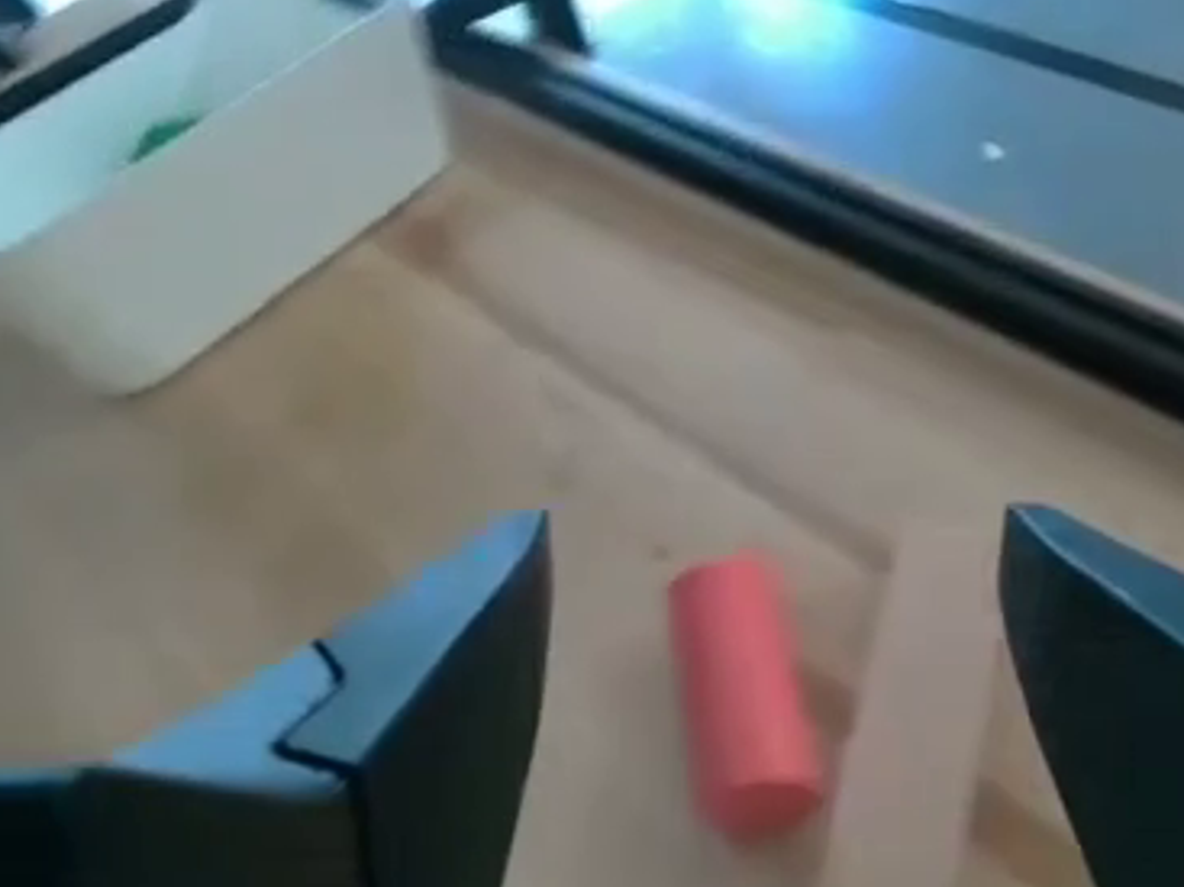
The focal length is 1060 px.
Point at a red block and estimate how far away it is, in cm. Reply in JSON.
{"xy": [740, 691], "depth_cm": 25.6}
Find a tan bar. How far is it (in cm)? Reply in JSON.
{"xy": [911, 727], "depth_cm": 27.3}
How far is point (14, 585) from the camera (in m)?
0.35
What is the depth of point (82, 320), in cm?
36.9
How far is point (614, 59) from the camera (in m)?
2.13
